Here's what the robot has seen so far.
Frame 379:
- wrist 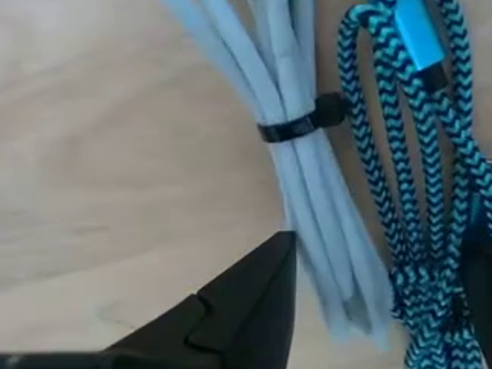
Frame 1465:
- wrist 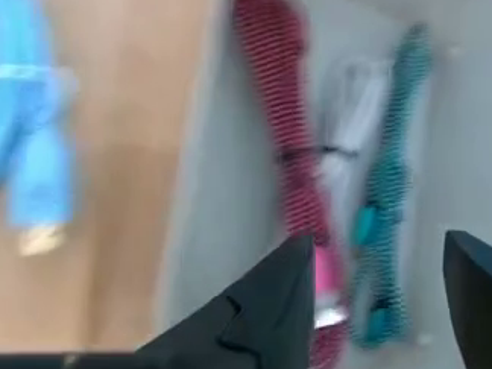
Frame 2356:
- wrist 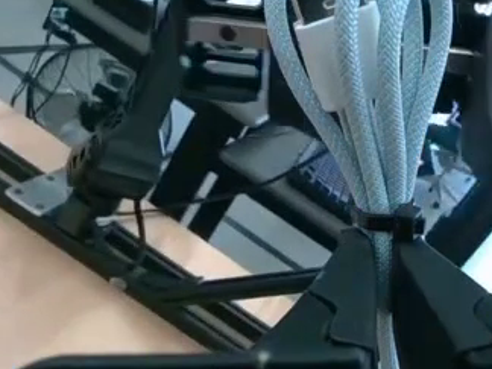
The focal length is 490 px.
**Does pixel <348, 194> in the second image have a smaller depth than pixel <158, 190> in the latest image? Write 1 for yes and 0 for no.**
1

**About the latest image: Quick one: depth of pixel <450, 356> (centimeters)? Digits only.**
6.0

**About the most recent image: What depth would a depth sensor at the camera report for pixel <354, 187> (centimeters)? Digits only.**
9.8

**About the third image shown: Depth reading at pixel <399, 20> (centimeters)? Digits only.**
8.8

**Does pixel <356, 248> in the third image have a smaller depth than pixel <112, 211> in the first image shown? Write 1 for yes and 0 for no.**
1

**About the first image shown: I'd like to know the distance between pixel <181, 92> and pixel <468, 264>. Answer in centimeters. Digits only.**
7.1

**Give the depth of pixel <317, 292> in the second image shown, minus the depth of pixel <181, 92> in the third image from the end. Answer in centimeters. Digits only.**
7.2

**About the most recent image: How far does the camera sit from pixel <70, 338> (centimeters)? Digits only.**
53.2

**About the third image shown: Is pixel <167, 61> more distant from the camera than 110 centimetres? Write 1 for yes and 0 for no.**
0

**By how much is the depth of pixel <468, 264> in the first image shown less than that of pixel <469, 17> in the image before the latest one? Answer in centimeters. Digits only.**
12.2

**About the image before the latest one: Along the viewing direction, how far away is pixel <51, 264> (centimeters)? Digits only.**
19.7

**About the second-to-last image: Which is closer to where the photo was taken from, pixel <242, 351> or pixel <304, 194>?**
pixel <242, 351>

